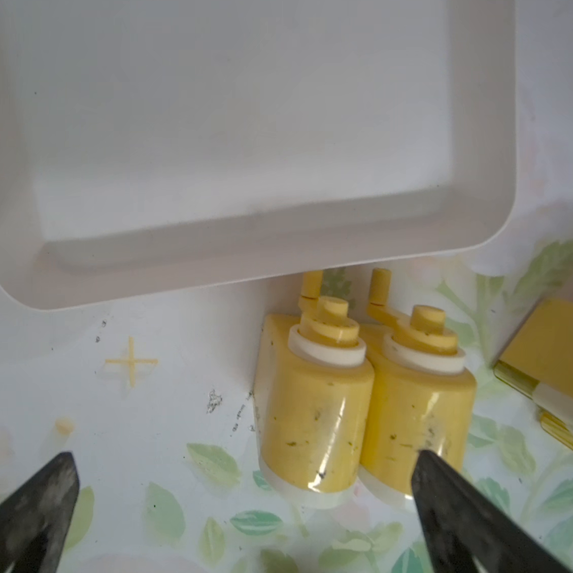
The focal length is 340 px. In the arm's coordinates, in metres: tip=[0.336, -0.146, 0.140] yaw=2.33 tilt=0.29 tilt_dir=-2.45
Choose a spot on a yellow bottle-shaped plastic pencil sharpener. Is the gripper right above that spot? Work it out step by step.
Yellow bottle-shaped plastic pencil sharpener: at (315, 374)
Going straight down, the gripper lands at: (246, 324)
Offset right in the image ≈ 0.029 m
Offset up in the image ≈ 0.003 m
Image right, in the arm's axes = (cos(yaw), sin(yaw)) = (cos(2.33), sin(2.33)) = (-0.688, 0.725)
Image up, in the arm's axes = (-sin(yaw), cos(yaw)) = (-0.725, -0.688)
Move = offset right · image right + offset up · image up = 0.029 · (-0.688, 0.725) + 0.003 · (-0.725, -0.688) = (-0.022, 0.019) m
Goal = tip + move = (0.336, -0.146) + (-0.022, 0.019) = (0.314, -0.127) m
Length of the move = √((-0.022)² + 0.019²) = 0.029 m
Lined up (within 0.02 m)? 0.029 ≥ 0.02, so no
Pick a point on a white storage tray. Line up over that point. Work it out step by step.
White storage tray: at (200, 133)
Going straight down, the gripper lands at: (246, 324)
Offset right in the image ≈ -0.026 m
Offset up in the image ≈ 0.110 m
Image right, in the arm's axes = (cos(yaw), sin(yaw)) = (cos(2.33), sin(2.33)) = (-0.688, 0.725)
Image up, in the arm's axes = (-sin(yaw), cos(yaw)) = (-0.725, -0.688)
Move = offset right · image right + offset up · image up = -0.026 · (-0.688, 0.725) + 0.110 · (-0.725, -0.688) = (-0.062, -0.095) m
Goal = tip + move = (0.336, -0.146) + (-0.062, -0.095) = (0.274, -0.241) m
Length of the move = √((-0.062)² + (-0.095)²) = 0.113 m
Lined up already (within 0.02 m)? 0.113 ≥ 0.02, so no
